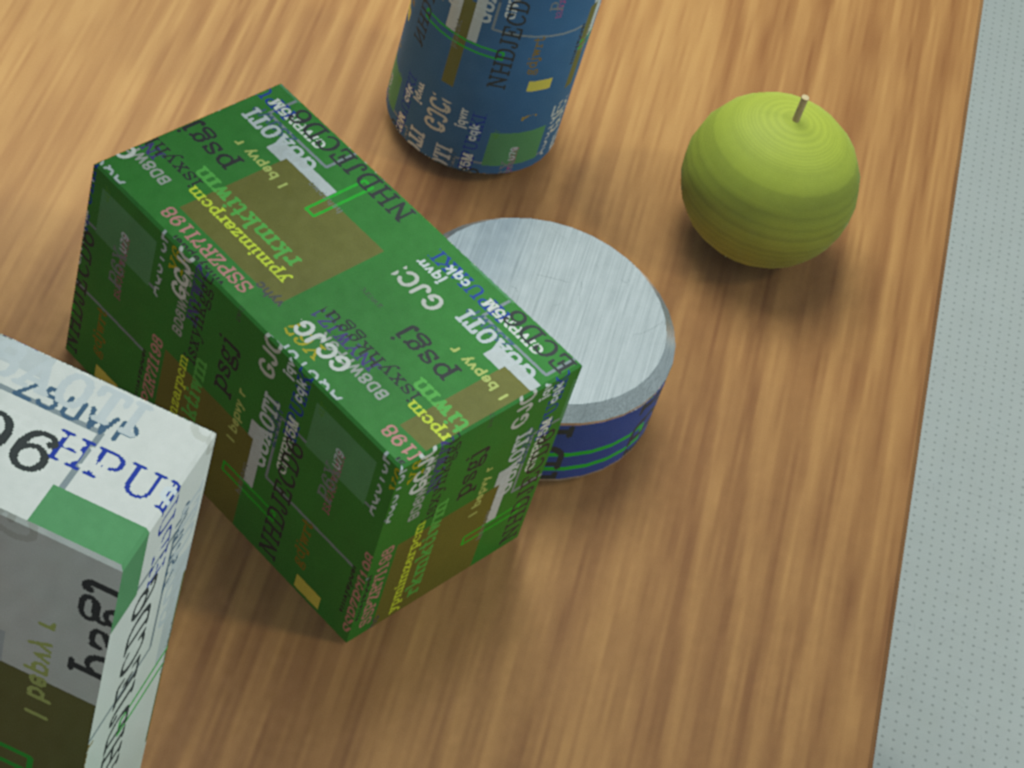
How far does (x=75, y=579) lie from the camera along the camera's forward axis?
478 mm

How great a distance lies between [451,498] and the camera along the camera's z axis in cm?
68.6

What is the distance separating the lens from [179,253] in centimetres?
68.2

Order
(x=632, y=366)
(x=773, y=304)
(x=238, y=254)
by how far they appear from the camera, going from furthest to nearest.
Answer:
(x=773, y=304), (x=632, y=366), (x=238, y=254)

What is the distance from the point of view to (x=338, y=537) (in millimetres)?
683

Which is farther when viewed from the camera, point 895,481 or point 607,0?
point 607,0

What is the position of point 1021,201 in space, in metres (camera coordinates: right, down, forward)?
(0.484, -0.173, 2.376)

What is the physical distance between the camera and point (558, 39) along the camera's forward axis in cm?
80.1

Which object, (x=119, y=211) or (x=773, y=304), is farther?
(x=773, y=304)

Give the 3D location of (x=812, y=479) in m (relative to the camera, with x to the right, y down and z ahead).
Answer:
(0.095, 0.030, 0.788)

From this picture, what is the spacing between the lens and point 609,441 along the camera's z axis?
0.753 m

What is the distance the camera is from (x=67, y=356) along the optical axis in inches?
29.53

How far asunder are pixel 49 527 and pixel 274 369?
0.203 m

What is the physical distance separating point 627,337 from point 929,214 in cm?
17.6

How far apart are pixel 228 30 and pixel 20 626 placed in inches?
16.07

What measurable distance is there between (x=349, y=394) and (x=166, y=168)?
92 mm

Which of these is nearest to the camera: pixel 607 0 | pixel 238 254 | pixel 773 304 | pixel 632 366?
pixel 238 254

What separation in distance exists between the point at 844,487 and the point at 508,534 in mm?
119

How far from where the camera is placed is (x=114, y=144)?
815mm

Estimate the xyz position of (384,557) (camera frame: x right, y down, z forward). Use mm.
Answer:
(-35, 47, 680)

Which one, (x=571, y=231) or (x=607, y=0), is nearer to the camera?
(x=571, y=231)

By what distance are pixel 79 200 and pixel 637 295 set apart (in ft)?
0.591

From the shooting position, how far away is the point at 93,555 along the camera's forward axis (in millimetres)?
471
